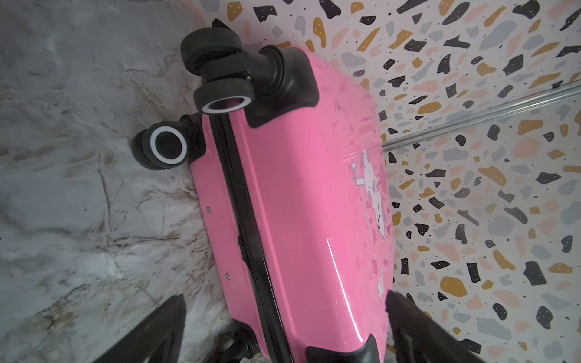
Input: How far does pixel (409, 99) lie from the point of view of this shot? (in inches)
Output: ~24.1 inches.
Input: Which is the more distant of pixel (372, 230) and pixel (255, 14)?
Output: Pixel (255, 14).
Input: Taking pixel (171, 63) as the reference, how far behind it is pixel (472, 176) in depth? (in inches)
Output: ~12.4 inches.
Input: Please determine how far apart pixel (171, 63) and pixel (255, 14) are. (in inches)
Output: ~7.4 inches.
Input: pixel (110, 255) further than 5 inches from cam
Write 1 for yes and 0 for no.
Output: 1
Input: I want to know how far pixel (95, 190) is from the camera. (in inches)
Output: ~9.4 inches.
